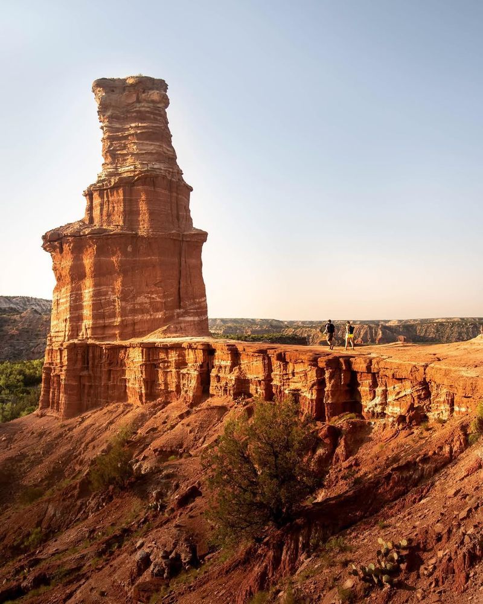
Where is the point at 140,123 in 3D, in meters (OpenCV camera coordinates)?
(-7.84, -13.92, 34.50)

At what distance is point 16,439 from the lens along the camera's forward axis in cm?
3183

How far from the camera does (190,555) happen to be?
1419cm

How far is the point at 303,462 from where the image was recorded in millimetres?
14516

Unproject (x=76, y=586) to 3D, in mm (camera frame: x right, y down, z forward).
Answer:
(-5740, 9896, 15375)

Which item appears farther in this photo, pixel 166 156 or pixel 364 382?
pixel 166 156

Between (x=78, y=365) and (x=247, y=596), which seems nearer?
(x=247, y=596)

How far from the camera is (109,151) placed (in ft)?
114

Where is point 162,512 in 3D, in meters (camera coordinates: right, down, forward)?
(-3.20, 8.48, 17.83)

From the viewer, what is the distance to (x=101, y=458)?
2234cm

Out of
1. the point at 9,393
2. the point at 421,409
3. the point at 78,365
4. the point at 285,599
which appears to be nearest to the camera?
the point at 285,599

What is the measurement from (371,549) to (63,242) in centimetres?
3118

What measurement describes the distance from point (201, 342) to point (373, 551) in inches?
646

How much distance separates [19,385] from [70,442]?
2387 cm

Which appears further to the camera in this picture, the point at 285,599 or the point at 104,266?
the point at 104,266

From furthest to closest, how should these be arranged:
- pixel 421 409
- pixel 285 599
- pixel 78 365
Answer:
pixel 78 365
pixel 421 409
pixel 285 599

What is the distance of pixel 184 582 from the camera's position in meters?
13.2

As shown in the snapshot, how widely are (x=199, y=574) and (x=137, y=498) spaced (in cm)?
697

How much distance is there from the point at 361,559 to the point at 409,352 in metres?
9.27

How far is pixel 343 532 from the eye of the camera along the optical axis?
12.0m

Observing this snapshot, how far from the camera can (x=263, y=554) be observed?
12648 millimetres

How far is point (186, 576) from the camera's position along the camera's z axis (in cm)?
1351

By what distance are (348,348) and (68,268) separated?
74.2 feet
